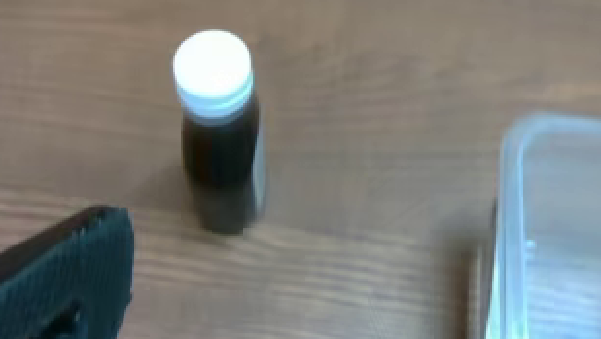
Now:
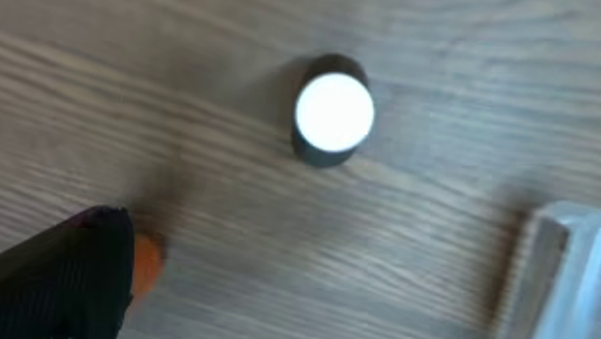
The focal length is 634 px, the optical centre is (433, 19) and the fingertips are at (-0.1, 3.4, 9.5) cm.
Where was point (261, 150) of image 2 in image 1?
[165, 239]
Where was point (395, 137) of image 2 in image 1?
[311, 201]
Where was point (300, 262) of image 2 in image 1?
out of view
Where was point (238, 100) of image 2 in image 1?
[139, 195]
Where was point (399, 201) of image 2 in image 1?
[327, 265]
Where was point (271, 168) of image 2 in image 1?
[178, 256]
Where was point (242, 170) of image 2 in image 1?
[144, 263]
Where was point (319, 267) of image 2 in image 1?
out of view
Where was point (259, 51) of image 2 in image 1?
[159, 147]
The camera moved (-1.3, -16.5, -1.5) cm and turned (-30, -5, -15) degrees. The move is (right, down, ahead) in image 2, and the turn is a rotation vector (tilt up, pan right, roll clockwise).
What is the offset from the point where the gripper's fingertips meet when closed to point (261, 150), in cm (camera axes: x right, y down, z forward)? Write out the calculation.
In image 1: (165, 239)
Lens distortion: small
With the camera's turn undone = (165, 239) rotated by (30, 5, 15) degrees = (229, -167)
Parallax in y = -167 - 150 = -317 px
Pixels from centre = -167 - 19 = -186 px
Depth = (focal length × move down - pixels from centre × move ahead) / parallax = (634 × (-16.5) - (-186) × (-1.5)) / (-317) = (-10461 - 279) / (-317) = -10740 / (-317) = 33.9 cm
Right of the camera = (x - centre x) × depth / focal length = (261 - 433) × 33.9 / 634 = -9.2 cm
Down from the camera = (y - centre y) × depth / focal length = (150 - 19) × 33.9 / 634 = 7.0 cm
From the fingertips = (right, down, depth) - fingertips = (-9.2, 7.0, 33.9) - (-0.1, 3.4, 9.5) = (-9.1, 3.6, 24.4) cm
Is that point where the fingertips would close? no
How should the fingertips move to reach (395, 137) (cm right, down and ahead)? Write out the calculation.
In image 1: (311, 201)
Lens distortion: small
With the camera's turn undone = (311, 201) rotated by (30, 5, 15) degrees = (370, -166)
Parallax in y = -166 - 137 = -303 px
Pixels from centre = -166 - 19 = -185 px
Depth = (focal length × move down - pixels from centre × move ahead) / parallax = (634 × (-16.5) - (-185) × (-1.5)) / (-303) = (-10461 - 277.5) / (-303) = -10738.5 / (-303) = 35.4 cm
Right of the camera = (x - centre x) × depth / focal length = (395 - 433) × 35.4 / 634 = -2.1 cm
Down from the camera = (y - centre y) × depth / focal length = (137 - 19) × 35.4 / 634 = 6.6 cm
From the fingertips = (right, down, depth) - fingertips = (-2.1, 6.6, 35.4) - (-0.1, 3.4, 9.5) = (-2.0, 3.2, 25.9) cm
Is that point where the fingertips would close? no
